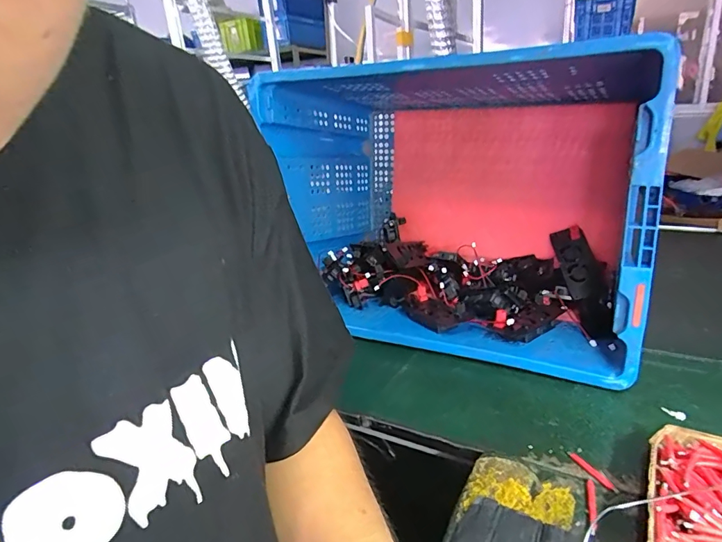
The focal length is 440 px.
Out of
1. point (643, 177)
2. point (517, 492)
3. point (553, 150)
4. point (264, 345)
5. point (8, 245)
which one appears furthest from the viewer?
point (553, 150)

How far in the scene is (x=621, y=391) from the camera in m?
0.492

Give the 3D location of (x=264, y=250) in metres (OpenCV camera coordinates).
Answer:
(-0.059, -0.013, 0.292)

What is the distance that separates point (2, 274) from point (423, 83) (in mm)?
598

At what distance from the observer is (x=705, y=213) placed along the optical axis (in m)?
1.147

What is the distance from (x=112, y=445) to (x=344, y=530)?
15.2 centimetres

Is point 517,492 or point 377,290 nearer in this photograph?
point 517,492

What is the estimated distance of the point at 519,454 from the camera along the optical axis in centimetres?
43.7

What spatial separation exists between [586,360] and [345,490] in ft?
1.287

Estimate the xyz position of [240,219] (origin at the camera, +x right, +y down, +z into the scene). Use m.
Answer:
(-0.067, -0.029, 0.263)

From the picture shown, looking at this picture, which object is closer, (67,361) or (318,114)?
(67,361)

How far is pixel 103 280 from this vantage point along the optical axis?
0.631ft

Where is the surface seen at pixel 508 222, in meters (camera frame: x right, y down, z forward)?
(0.285, -0.093, 0.817)

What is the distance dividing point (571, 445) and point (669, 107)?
357mm

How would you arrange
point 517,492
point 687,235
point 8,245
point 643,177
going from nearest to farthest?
point 8,245 < point 517,492 < point 643,177 < point 687,235

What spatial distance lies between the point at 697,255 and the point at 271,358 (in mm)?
1327

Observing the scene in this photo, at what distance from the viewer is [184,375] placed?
0.216 meters

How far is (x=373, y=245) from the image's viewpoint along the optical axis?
885mm

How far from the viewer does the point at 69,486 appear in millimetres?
183

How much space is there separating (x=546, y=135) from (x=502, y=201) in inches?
5.49

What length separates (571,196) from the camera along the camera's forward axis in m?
0.760

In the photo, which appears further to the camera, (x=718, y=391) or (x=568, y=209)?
(x=568, y=209)

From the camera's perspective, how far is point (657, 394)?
0.493 meters
